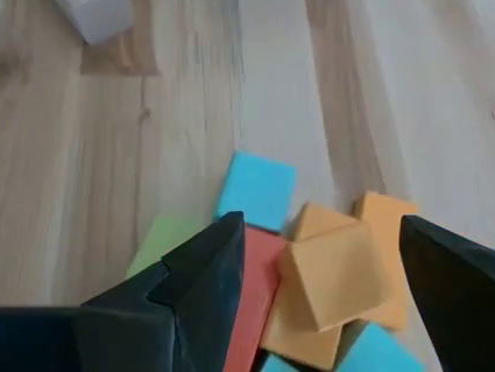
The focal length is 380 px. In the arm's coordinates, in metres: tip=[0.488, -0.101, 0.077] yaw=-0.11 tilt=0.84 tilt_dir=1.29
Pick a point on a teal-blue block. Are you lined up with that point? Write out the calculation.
Teal-blue block: pixel (257, 189)
Where the gripper would land if it went straight down: (313, 245)
Offset right in the picture ≈ -0.016 m
Offset up in the picture ≈ 0.030 m
Picture right, in the arm's axes = (cos(yaw), sin(yaw)) = (cos(-0.11), sin(-0.11)) = (0.994, -0.110)
Picture up, in the arm's axes = (-sin(yaw), cos(yaw)) = (0.110, 0.994)
Move = offset right × picture right + offset up × picture up = -0.016 × (0.994, -0.110) + 0.030 × (0.110, 0.994) = (-0.013, 0.032) m
Goal = tip + move = (0.488, -0.101) + (-0.013, 0.032) = (0.475, -0.069) m
Length of the move = √((-0.013)² + 0.032²) = 0.035 m
Lined up (within 0.02 m)? 0.035 ≥ 0.02, so no
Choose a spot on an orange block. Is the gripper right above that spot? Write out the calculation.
Orange block: pixel (334, 275)
Where the gripper would land if it went straight down: (313, 245)
Offset right in the picture ≈ 0.007 m
Offset up in the picture ≈ -0.009 m
Picture right, in the arm's axes = (cos(yaw), sin(yaw)) = (cos(-0.11), sin(-0.11)) = (0.994, -0.110)
Picture up, in the arm's axes = (-sin(yaw), cos(yaw)) = (0.110, 0.994)
Move = offset right × picture right + offset up × picture up = 0.007 × (0.994, -0.110) + (-0.009) × (0.110, 0.994) = (0.006, -0.010) m
Goal = tip + move = (0.488, -0.101) + (0.006, -0.010) = (0.494, -0.111) m
Length of the move = √(0.006² + (-0.010)²) = 0.012 m
Lined up (within 0.02 m)? 0.012 < 0.02, so yes
